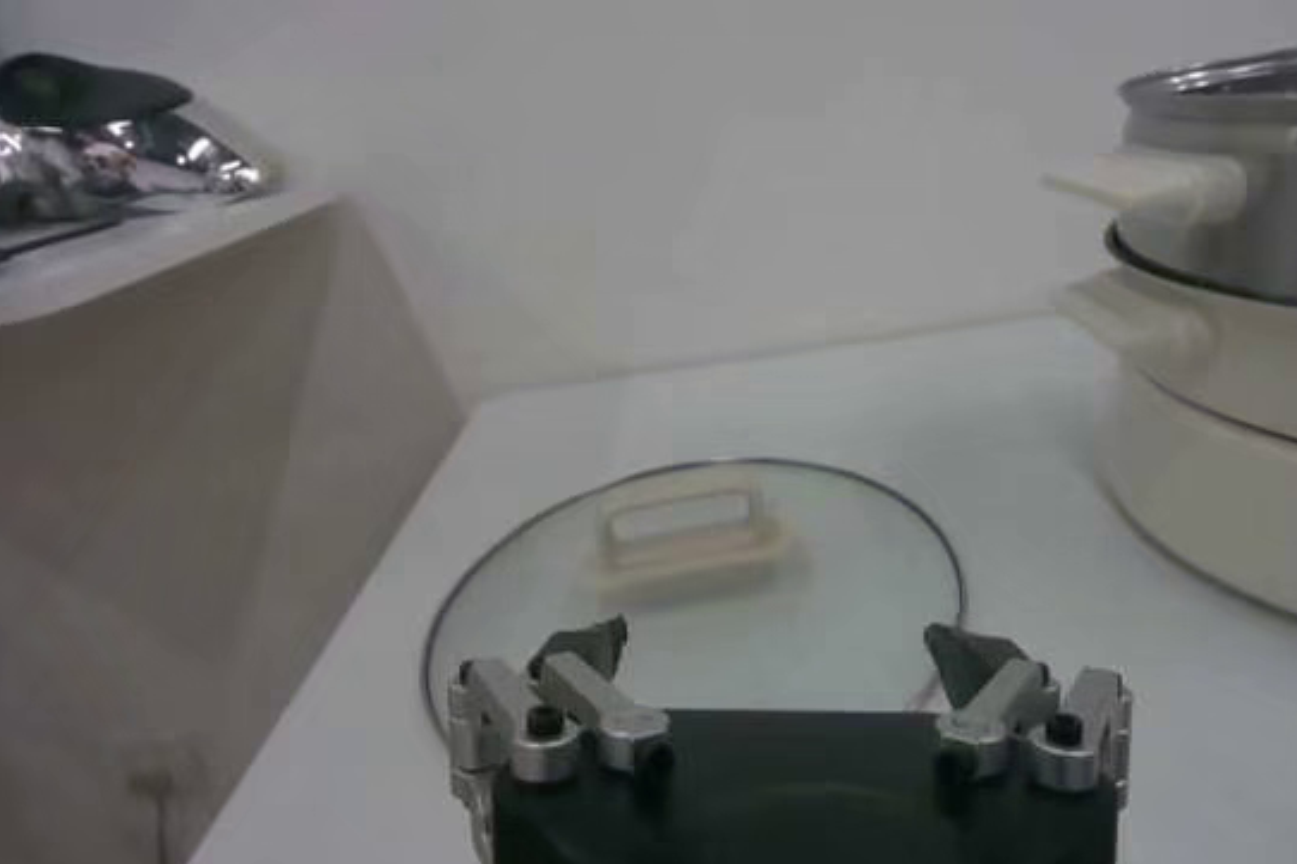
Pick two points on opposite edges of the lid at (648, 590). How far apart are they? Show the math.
Physical span ≈ 28.3 cm
Endpoints: (448, 598), (960, 579)
Span in pixels = √((960 - 448)² + (598 - 579)²) = 512 px
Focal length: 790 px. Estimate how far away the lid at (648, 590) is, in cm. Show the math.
Depth = focal length × physical span / span in pixels = 790 × 28.3 / 512 = 43.7 cm
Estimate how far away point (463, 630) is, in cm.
41.7
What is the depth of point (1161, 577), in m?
0.389
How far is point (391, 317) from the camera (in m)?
0.701
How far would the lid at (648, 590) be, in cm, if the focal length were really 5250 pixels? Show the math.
Depth = focal length × physical span / span in pixels = 5250 × 28.3 / 512 = 290.2 cm
